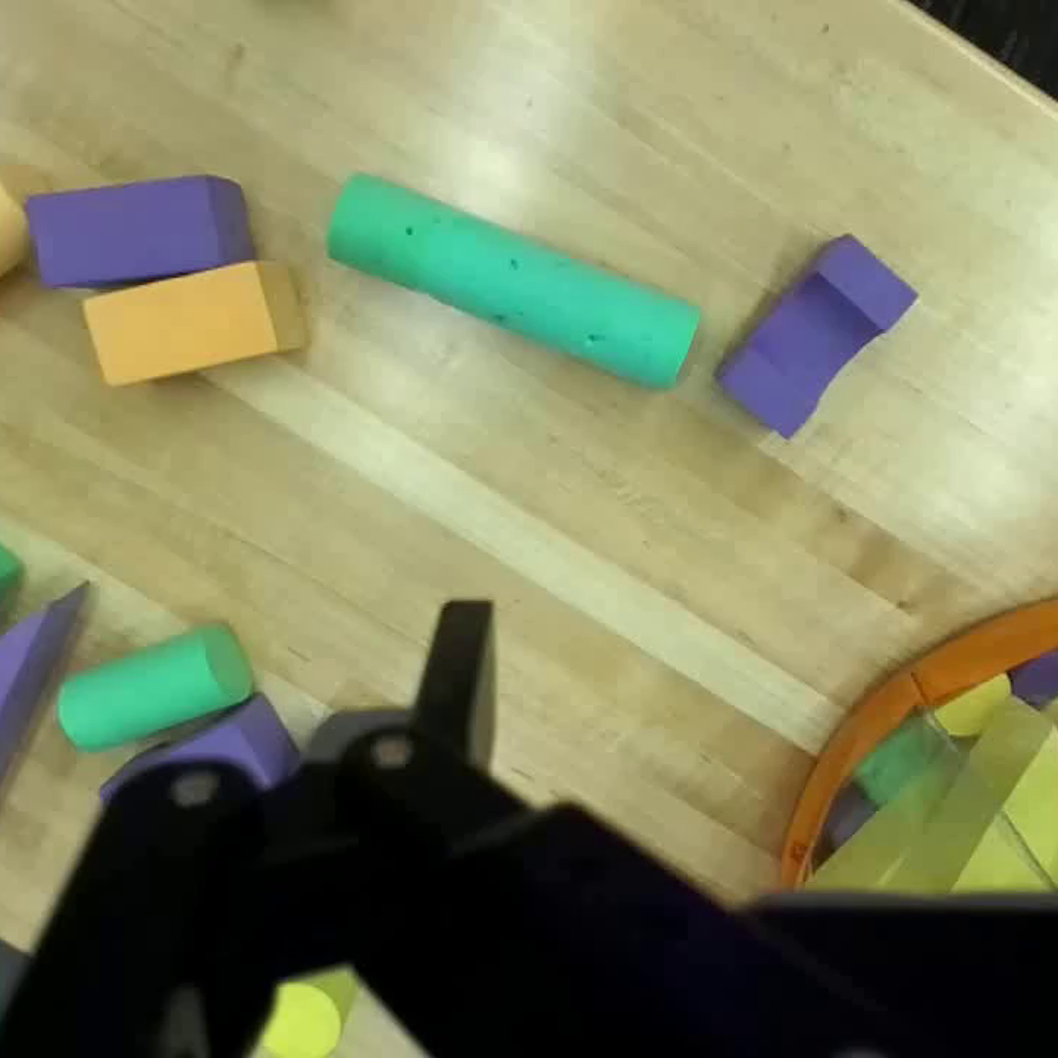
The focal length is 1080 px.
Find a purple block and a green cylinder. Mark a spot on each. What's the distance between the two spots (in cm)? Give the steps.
Purple block: at (127, 232), depth ≈ 44.3 cm
Green cylinder: at (400, 237), depth ≈ 44.2 cm
Difference in the image plane ≈ 11.2 cm
Depth difference = 44.3 − 44.2 = 0.1 cm
Distance = √(difference in the image plane² + depth difference²) = √(11.2² + 0.1²) = 11.2 cm
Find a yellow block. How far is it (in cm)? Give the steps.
Pixel: (212, 318)
Opposite edges: (93, 343), (297, 299)
Size in the image = √((297 − 93)² + (343 − 299)²) = 209 px
Real size ≈ 8.6 cm
Distance = focal length × real size / size in the image = 1080 × 8.6 / 209 = 44.4 cm
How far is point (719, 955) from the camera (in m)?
0.079
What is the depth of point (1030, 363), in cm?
46.8
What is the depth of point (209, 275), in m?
0.443
